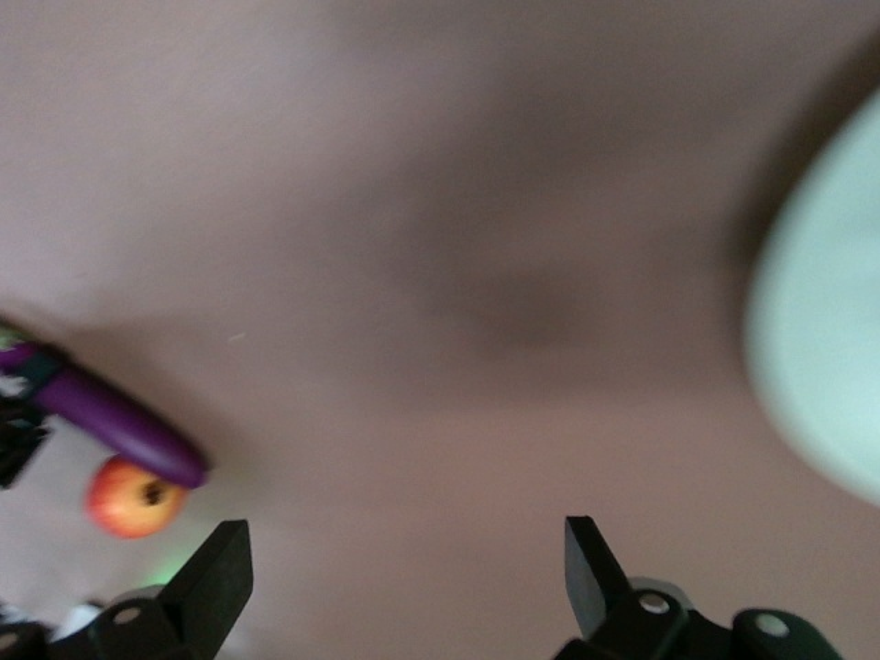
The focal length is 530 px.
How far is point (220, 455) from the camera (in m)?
0.451
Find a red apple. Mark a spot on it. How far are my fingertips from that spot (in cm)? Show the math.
Where the fingertips would meet: pixel (408, 525), depth ~ 16.4 cm
Red apple: pixel (129, 502), depth ~ 44.3 cm
Forward = object depth - fingertip depth = 44.3 - 16.4 = 27.9 cm
Right of the fingertips ~ -25.3 cm
Down from the fingertips ~ 8.4 cm
Distance = sqrt(forward**2 + right**2 + down**2) = sqrt(27.9**2 + (-25.3)**2 + 8.4**2) = 38.6 cm
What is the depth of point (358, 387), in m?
0.330
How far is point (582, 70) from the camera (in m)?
0.181
